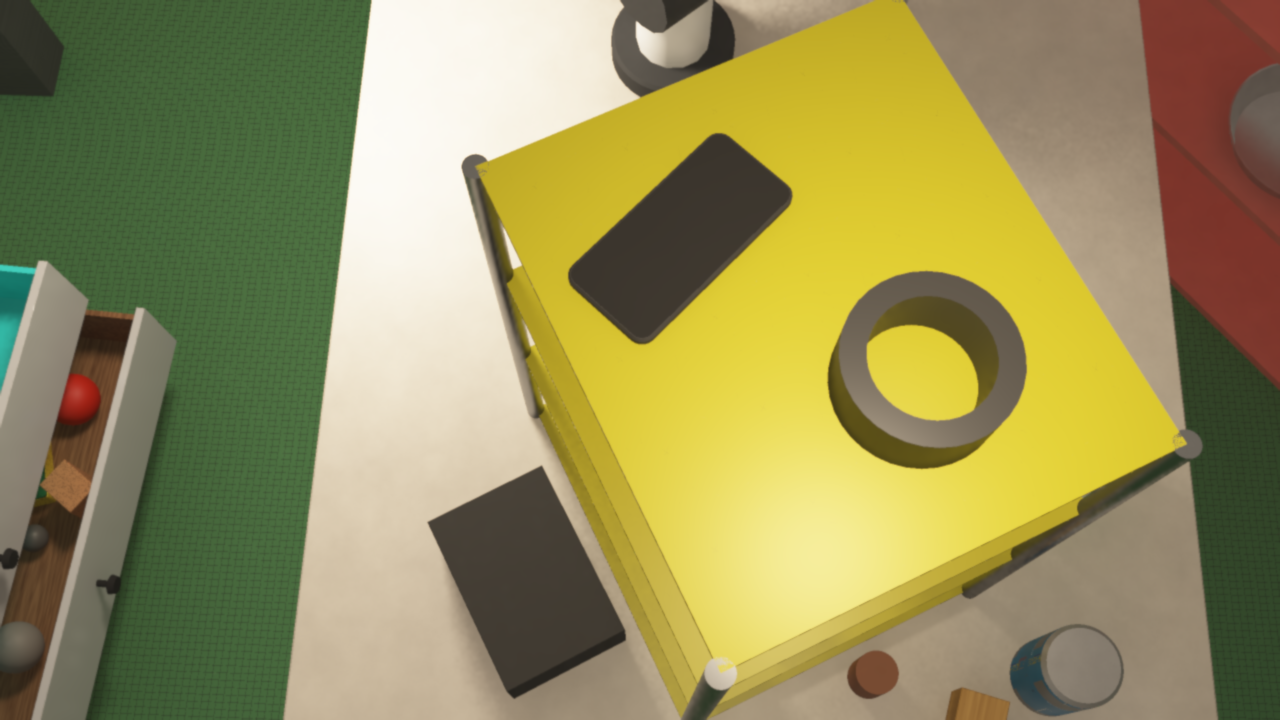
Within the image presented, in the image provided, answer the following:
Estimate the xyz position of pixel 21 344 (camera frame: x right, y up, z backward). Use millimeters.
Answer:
(-800, 20, -1660)

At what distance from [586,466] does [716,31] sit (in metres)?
0.58

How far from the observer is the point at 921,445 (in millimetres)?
721

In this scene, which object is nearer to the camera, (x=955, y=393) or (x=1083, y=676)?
(x=955, y=393)

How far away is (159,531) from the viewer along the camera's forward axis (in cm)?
202.3

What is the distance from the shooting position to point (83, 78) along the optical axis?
7.531 ft

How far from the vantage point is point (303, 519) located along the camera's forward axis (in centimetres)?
203.0

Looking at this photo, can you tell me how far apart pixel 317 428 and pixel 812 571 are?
1.47 meters

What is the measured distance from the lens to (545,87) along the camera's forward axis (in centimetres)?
146.5

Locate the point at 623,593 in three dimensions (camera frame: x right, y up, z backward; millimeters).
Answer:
(-16, -231, -1267)

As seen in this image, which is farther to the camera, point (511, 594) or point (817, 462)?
point (511, 594)

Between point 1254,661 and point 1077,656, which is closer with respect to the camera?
point 1077,656

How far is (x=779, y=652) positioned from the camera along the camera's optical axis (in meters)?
0.90

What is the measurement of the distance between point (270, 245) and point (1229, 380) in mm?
1618

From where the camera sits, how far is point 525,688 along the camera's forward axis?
1.21 m

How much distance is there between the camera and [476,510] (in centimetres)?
122.4

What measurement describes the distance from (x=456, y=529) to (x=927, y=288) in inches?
24.12
